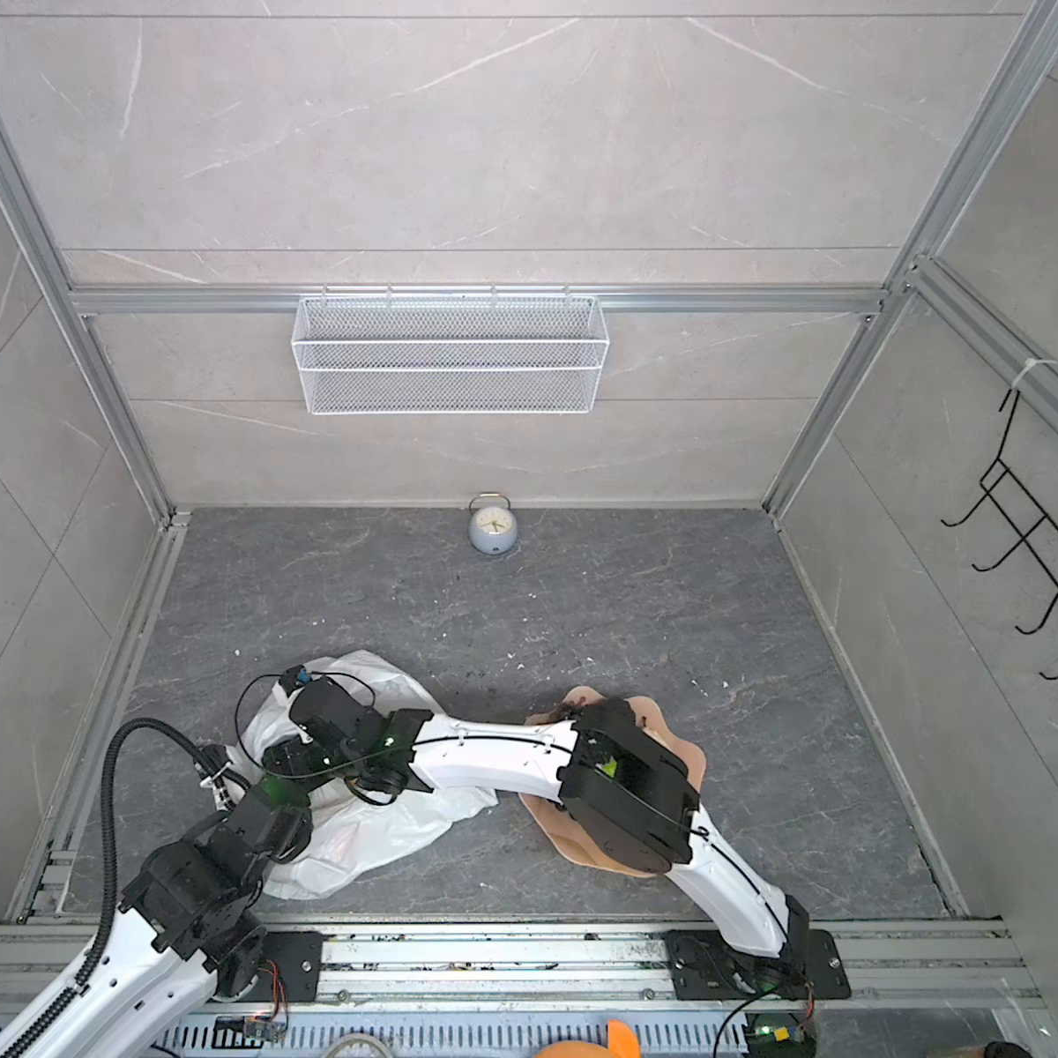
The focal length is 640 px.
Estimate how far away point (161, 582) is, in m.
1.15
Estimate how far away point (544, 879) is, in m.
0.81
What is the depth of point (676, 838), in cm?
54.0
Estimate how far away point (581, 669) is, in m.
1.01
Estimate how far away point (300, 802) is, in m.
0.62
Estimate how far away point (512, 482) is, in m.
1.23
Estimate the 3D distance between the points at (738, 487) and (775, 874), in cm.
70.6
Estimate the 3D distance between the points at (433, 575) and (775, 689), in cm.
57.4
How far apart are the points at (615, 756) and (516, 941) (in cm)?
35.6
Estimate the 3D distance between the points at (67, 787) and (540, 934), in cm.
69.8
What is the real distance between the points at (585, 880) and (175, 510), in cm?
96.9
